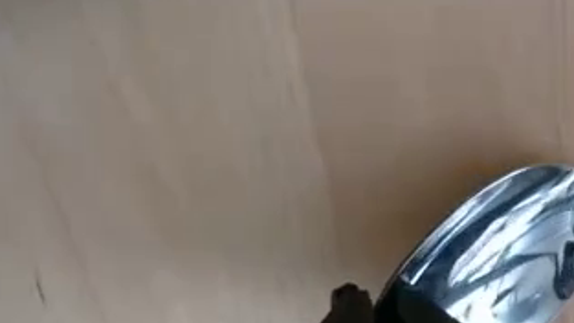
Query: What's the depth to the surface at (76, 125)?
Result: 10.1 centimetres
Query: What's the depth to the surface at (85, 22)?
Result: 9.7 centimetres
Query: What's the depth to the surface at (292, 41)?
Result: 10.3 centimetres
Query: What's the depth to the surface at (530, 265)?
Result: 11.6 centimetres
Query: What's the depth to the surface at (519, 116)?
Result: 11.2 centimetres
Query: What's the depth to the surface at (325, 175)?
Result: 10.9 centimetres
